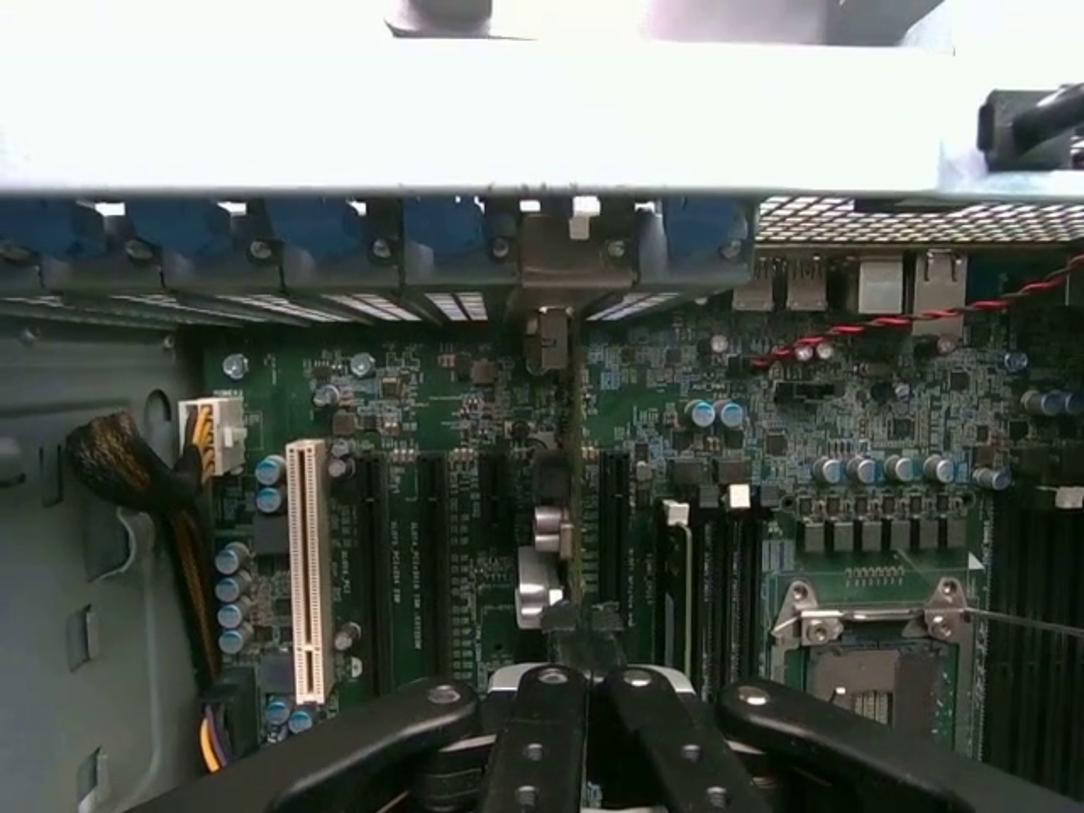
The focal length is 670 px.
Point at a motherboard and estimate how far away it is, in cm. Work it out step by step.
Pixel: (781, 520)
Endpoints: (214, 493), (993, 507)
Size in the image = √((993 - 214)² + (507 - 493)²) = 779 px
Real size ≈ 27.4 cm
Distance from the camera = focal length × real size / size in the image = 670 × 27.4 / 779 = 23.6 cm
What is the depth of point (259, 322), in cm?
21.5
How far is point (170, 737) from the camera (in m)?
0.21
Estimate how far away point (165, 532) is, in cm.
20.5
